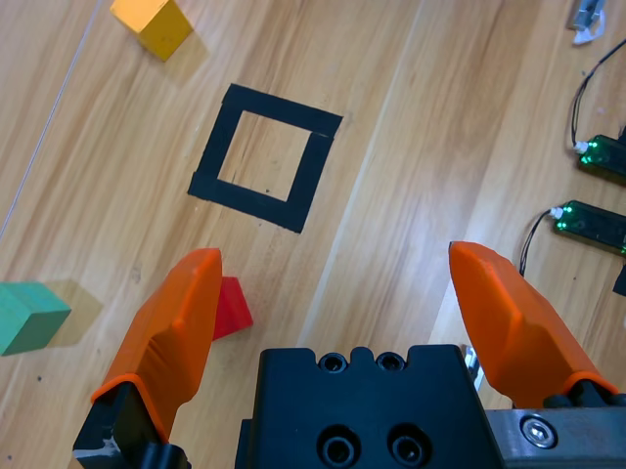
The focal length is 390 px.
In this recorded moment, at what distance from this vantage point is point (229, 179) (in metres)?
0.320

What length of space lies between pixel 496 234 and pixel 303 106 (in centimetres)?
18.3

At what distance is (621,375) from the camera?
0.265m

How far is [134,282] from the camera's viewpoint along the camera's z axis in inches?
12.60

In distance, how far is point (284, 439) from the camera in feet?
0.212

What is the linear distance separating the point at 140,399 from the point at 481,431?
0.067 meters

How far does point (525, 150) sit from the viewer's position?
0.956 feet

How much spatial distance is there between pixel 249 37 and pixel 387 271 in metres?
0.232

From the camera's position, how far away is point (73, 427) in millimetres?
311

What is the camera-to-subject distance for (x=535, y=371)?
91 millimetres

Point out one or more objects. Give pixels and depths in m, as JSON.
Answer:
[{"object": "green cube", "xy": [29, 315], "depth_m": 0.284}, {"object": "red cube", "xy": [233, 308], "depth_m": 0.276}]

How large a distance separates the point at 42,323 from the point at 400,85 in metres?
0.344

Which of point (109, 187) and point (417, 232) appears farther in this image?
point (109, 187)

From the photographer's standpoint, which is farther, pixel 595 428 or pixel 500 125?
pixel 500 125

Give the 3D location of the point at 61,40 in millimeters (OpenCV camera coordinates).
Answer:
(-235, -185, 357)

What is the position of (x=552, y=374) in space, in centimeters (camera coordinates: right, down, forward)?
(5.4, 3.1, 8.6)

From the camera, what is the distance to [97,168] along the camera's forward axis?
1.106ft

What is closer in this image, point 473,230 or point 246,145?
point 473,230
